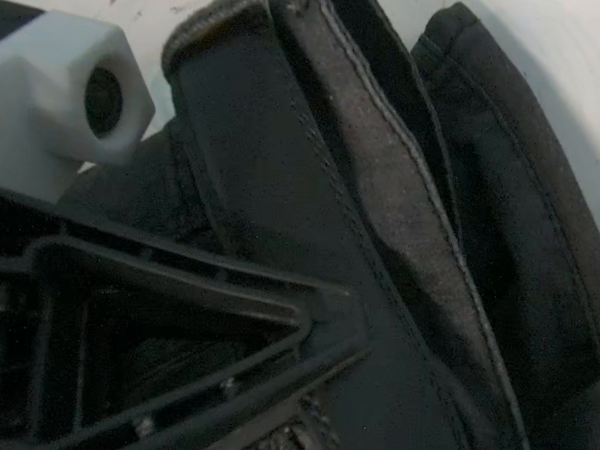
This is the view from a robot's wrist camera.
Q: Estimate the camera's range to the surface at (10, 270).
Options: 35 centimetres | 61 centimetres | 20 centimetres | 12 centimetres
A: 12 centimetres
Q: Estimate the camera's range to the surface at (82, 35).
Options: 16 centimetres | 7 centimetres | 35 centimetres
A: 16 centimetres
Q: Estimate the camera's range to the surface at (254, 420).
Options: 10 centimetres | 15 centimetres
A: 10 centimetres
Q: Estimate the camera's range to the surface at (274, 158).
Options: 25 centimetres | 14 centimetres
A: 14 centimetres
